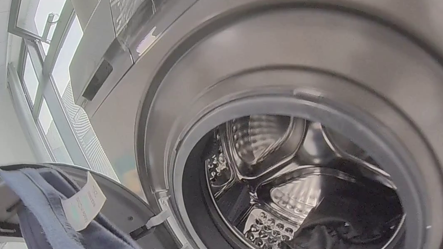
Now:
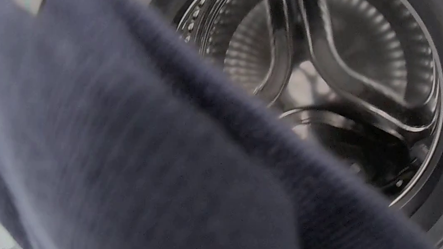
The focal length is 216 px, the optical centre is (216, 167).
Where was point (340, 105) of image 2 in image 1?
[346, 163]
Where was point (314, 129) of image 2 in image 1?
[323, 179]
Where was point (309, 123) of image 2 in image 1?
[320, 174]
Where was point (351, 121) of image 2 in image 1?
[354, 177]
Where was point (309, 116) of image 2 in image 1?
[320, 171]
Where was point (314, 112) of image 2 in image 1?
[324, 168]
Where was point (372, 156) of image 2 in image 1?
[364, 215]
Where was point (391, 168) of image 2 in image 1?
[378, 225]
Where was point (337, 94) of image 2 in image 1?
[343, 155]
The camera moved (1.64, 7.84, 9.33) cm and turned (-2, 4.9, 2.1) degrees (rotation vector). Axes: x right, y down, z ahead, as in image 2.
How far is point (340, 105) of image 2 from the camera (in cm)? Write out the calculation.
Match in image 1: (346, 163)
Lens distortion: too large to triangulate
Depth by eye ≈ 35.7 cm
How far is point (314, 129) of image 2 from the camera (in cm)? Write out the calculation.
Match in image 1: (323, 179)
Lens distortion: too large to triangulate
Depth by eye ≈ 39.8 cm
